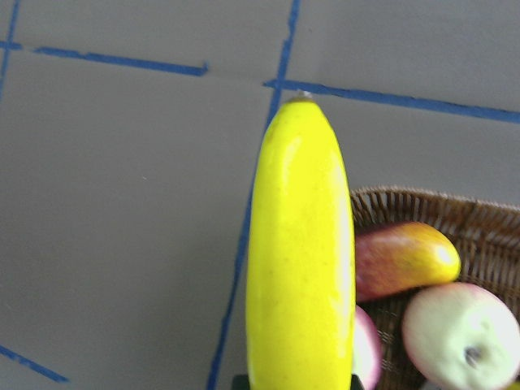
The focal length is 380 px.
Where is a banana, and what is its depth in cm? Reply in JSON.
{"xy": [301, 296], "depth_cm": 11.5}
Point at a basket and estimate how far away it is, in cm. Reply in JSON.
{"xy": [483, 229], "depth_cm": 31.1}
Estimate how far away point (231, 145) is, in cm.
40.9
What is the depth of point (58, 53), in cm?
48.7
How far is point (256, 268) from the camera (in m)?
0.124
